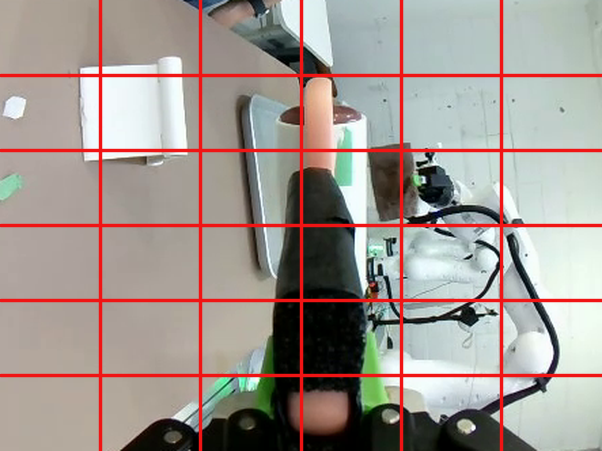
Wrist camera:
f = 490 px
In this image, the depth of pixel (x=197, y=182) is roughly 726 millimeters.
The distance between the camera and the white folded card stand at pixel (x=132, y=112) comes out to 497 millimeters.
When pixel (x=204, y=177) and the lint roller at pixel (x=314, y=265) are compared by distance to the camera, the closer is the lint roller at pixel (x=314, y=265).
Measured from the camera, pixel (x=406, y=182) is 1034 millimeters away.
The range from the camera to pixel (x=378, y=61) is 3835 millimeters.
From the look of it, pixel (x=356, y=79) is 3911 millimeters from the camera.
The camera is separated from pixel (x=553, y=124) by 3374 millimeters.
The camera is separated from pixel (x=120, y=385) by 510 millimeters.
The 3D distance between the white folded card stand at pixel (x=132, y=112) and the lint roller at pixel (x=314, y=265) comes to 457 millimeters.
